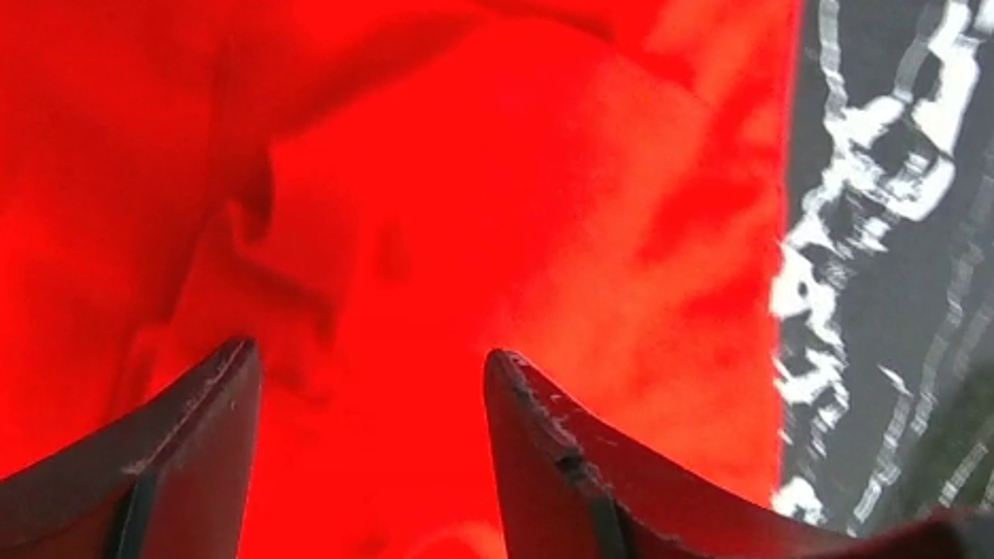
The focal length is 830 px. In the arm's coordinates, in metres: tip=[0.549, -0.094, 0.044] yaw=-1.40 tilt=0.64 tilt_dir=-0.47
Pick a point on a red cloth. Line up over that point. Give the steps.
Red cloth: pixel (120, 56)
Spot straight below the gripper: (327, 315)
Error right in the image ≈ -0.036 m
Error up in the image ≈ 0.052 m
Image right, in the arm's axes = (cos(yaw), sin(yaw)) = (cos(-1.40), sin(-1.40)) = (0.170, -0.985)
Image up, in the arm's axes = (-sin(yaw), cos(yaw)) = (0.985, 0.170)
Move = error right * image right + error up * image up = -0.036 * (0.170, -0.985) + 0.052 * (0.985, 0.170) = (0.045, 0.044) m
New position = tip + move = (0.549, -0.094) + (0.045, 0.044) = (0.594, -0.050) m
Distance to move = sqrt(0.045^2 + 0.044^2) = 0.063 m
Lined up already (within 0.02 m)? 0.063 >= 0.02, so no
